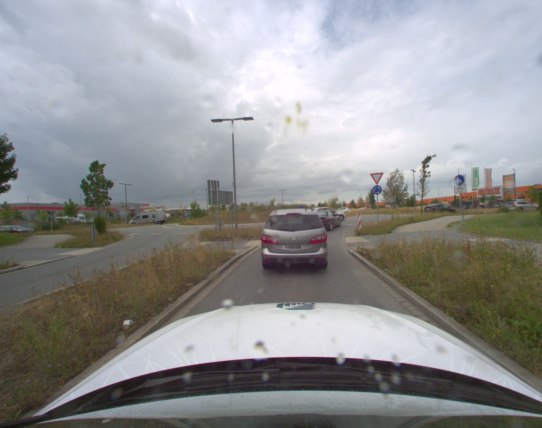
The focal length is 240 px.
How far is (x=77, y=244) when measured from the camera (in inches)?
544

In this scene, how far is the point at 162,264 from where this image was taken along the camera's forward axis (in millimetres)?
5092

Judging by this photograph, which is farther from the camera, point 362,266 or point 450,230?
point 450,230

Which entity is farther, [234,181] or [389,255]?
[234,181]

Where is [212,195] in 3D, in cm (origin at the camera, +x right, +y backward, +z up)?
(-359, -1542, 118)

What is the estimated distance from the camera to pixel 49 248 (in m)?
13.8

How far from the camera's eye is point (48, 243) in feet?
54.6

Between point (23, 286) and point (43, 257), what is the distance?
20.0 ft

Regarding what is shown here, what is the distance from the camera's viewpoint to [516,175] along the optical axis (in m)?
42.3

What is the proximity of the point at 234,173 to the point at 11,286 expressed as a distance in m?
10.1

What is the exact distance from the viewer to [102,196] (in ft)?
70.7

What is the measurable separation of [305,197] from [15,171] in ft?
71.4

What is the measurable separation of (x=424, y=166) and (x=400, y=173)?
137 ft

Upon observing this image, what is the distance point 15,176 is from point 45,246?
489 cm

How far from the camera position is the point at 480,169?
47261 mm

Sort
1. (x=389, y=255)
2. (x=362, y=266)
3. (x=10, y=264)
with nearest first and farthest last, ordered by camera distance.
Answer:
(x=389, y=255) → (x=362, y=266) → (x=10, y=264)

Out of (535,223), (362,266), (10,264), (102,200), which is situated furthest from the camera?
(102,200)

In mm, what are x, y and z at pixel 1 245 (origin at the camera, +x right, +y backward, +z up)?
(-15777, -15637, -1844)

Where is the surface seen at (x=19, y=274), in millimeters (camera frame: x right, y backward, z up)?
(-7696, -8129, -1842)

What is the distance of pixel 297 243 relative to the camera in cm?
585

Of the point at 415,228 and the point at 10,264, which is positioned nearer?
the point at 10,264

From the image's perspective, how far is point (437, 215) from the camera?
69.4 ft

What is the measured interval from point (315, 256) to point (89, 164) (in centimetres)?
2189
